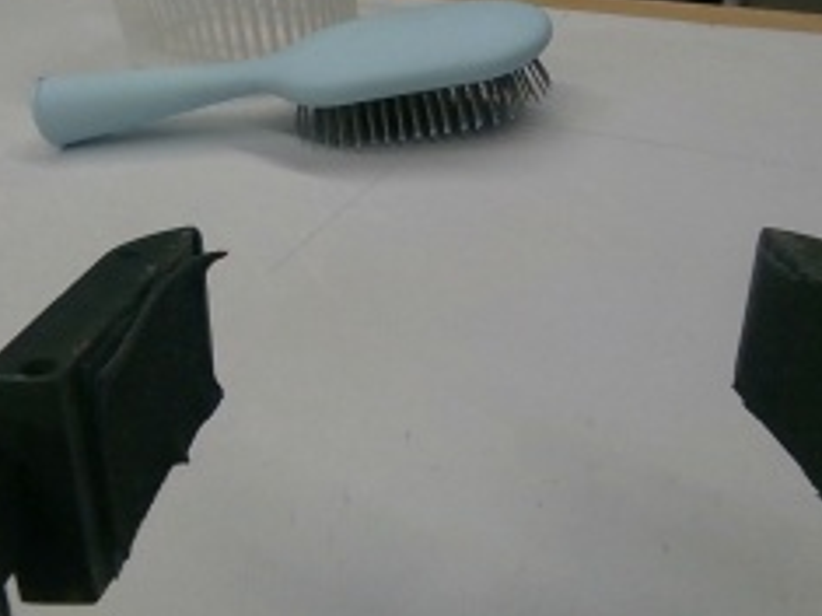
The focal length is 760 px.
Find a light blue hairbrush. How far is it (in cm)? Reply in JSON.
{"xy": [424, 71], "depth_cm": 29.4}
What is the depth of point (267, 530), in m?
0.170
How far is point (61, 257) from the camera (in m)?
0.267
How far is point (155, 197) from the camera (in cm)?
29.7
